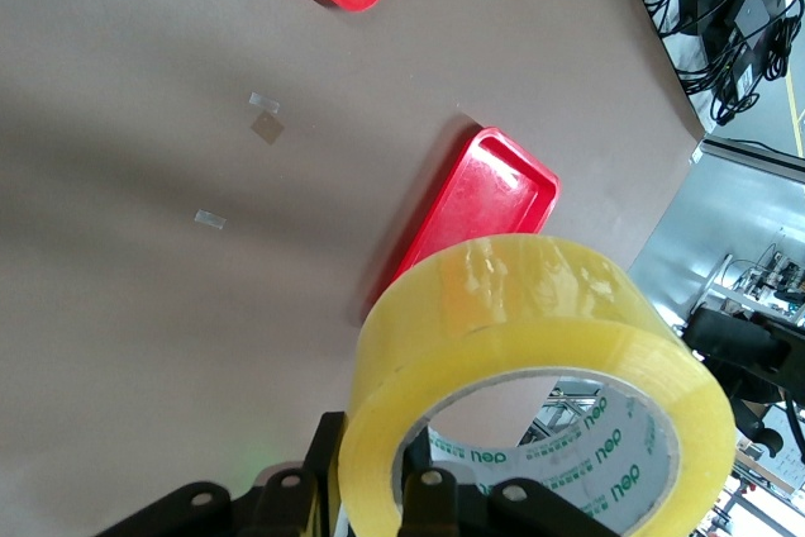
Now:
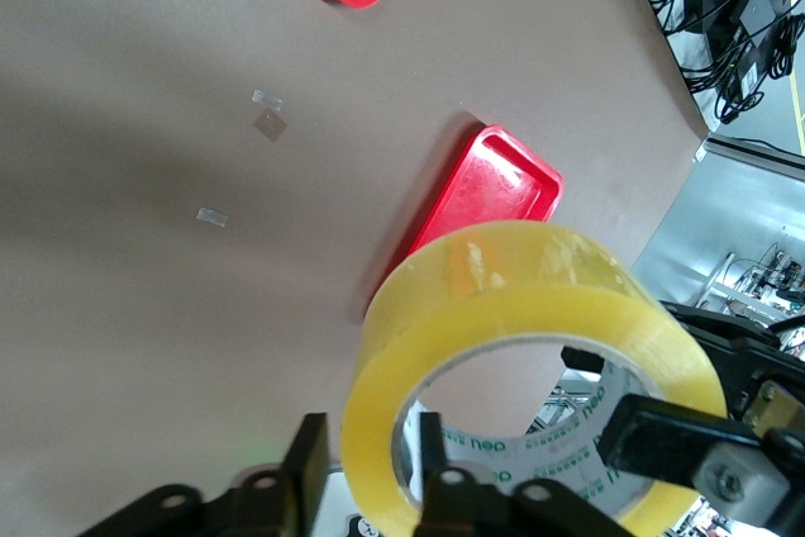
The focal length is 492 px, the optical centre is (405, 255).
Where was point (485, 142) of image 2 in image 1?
[482, 144]
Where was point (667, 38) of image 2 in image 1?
[663, 40]
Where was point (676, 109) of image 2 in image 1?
[672, 111]
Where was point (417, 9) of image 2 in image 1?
[413, 12]
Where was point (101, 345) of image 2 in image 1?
[99, 348]
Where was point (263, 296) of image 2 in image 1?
[261, 299]
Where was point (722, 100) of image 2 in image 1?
[717, 102]
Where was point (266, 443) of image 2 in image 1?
[265, 447]
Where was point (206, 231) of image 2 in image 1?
[204, 233]
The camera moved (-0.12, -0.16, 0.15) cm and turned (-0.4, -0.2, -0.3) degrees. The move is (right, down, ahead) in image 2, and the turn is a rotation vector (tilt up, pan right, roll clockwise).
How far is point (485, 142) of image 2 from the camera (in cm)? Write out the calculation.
In image 1: (482, 144)
Lens distortion: small
Without the rotation = (482, 144) rotated by (0.4, 0.2, 0.3) degrees = (484, 141)
Parallax in x = 484 - 485 = -1 px, too small to triangulate
Depth ≈ 71.3 cm
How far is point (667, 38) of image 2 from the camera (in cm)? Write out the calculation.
In image 1: (663, 40)
Lens distortion: small
Without the rotation = (663, 40) rotated by (0.4, 0.2, 0.3) degrees = (667, 37)
Parallax in y = 37 - 38 = -1 px, too small to triangulate
Depth ≈ 88.2 cm
